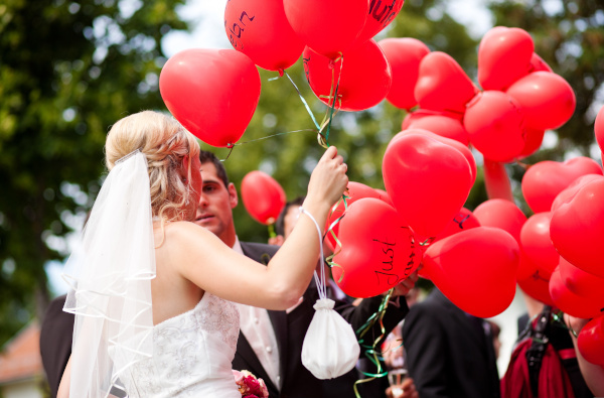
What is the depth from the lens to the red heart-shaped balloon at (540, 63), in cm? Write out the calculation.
Edges: (531, 70), (552, 70)
Real size across the line of sight ≈ 12.9 cm
Size in pixels = 552 − 531 = 21 px
Focal length ≈ 630 px
Distance = focal length × real size / size in pixels = 630 × 12.9 / 21 = 387.0 cm
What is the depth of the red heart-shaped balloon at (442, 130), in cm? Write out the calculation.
Edges: (410, 119), (467, 136)
Real size across the line of sight ≈ 33.0 cm
Size in pixels = √((467 − 410)² + (136 − 119)²) = 59 px
Distance = focal length × real size / size in pixels = 630 × 33.0 / 59 = 352.4 cm
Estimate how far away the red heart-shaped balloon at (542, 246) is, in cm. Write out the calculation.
Edges: (536, 213), (548, 273)
Real size across the line of sight ≈ 30.2 cm
Size in pixels = √((548 − 536)² + (273 − 213)²) = 61 px
Distance = focal length × real size / size in pixels = 630 × 30.2 / 61 = 311.9 cm
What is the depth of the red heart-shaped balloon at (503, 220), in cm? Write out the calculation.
Edges: (473, 210), (520, 232)
Real size across the line of sight ≈ 27.3 cm
Size in pixels = √((520 − 473)² + (232 − 210)²) = 52 px
Distance = focal length × real size / size in pixels = 630 × 27.3 / 52 = 330.8 cm
